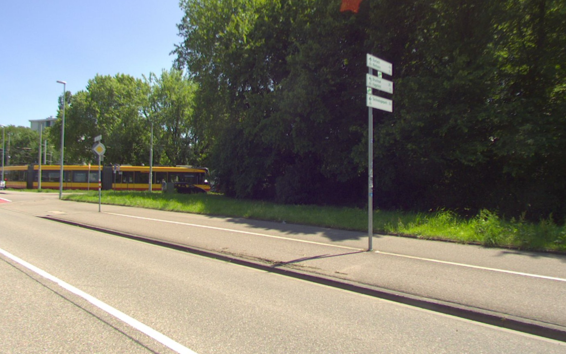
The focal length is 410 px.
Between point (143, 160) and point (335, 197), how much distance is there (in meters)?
44.6

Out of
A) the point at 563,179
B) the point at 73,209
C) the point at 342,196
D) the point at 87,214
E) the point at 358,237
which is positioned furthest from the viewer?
the point at 342,196

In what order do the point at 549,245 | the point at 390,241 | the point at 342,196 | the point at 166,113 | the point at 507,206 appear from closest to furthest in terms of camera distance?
the point at 549,245
the point at 390,241
the point at 507,206
the point at 342,196
the point at 166,113

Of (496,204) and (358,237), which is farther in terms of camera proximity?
(496,204)

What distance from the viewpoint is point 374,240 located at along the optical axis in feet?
31.9

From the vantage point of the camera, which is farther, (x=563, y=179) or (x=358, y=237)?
(x=563, y=179)

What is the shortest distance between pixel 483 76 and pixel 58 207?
72.3 feet

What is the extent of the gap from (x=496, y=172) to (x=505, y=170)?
1658 millimetres

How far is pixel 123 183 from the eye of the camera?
51.9 meters

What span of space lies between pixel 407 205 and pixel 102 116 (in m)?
54.7

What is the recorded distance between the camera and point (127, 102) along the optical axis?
233 feet

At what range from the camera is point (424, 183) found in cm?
2328

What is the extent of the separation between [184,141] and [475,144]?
2073 inches

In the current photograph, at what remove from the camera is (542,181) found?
51.4 ft

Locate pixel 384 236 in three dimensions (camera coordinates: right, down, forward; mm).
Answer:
(2546, 1451, 10462)

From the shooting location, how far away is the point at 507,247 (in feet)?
28.6

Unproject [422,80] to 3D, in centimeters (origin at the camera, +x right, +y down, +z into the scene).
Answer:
(528, -356, 1579)

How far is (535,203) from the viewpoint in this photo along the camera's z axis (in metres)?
16.3

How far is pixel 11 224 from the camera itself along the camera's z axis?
14.1 m

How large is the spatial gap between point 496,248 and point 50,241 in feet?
34.1

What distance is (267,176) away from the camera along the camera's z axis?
2644cm

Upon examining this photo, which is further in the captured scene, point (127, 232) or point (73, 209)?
point (73, 209)

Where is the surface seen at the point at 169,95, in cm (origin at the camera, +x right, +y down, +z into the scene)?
(-1917, -1339, 6712)
